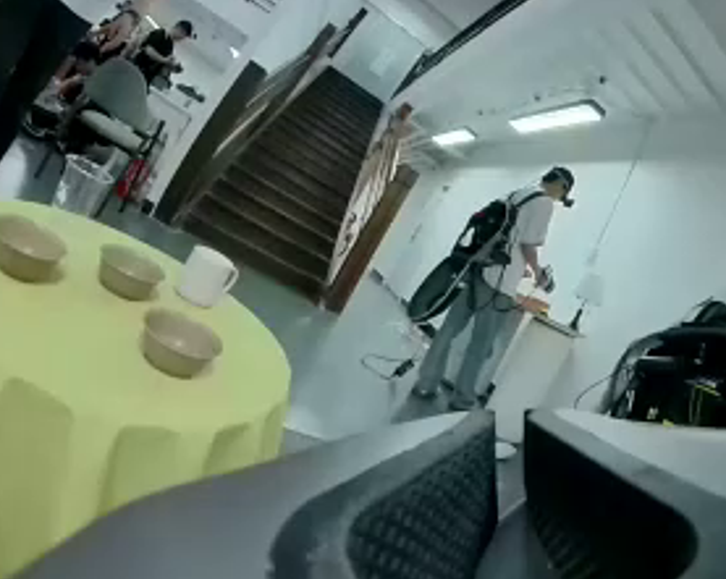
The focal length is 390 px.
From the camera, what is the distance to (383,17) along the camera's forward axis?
651.1 cm

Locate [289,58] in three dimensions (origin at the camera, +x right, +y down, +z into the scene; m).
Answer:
(-0.845, -2.219, 3.675)

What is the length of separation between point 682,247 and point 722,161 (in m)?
0.625

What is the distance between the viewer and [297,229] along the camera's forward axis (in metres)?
3.528

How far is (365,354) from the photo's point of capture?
2668 mm

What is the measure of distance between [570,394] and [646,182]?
1.532 m

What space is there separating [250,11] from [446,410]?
6475 millimetres

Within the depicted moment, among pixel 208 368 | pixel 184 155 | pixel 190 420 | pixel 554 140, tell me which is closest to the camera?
pixel 190 420

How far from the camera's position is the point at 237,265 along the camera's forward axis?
295.1cm

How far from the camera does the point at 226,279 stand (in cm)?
79.1

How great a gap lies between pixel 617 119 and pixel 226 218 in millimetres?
3276

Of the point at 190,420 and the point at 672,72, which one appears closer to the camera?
the point at 190,420

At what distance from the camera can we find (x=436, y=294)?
227.8 centimetres

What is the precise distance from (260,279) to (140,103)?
139.2 cm

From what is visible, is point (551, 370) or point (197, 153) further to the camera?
point (197, 153)

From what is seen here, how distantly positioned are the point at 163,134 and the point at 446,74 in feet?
8.525

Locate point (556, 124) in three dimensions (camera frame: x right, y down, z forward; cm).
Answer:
(147.8, -130.7, 268.3)

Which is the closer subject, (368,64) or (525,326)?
(525,326)

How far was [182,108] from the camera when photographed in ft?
8.859

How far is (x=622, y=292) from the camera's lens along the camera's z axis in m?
2.022

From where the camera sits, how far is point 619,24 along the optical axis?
1704 millimetres

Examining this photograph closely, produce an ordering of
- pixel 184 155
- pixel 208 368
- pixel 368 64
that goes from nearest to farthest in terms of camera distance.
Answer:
1. pixel 208 368
2. pixel 184 155
3. pixel 368 64

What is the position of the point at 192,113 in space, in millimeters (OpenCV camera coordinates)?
(-1262, -1173, 2722)
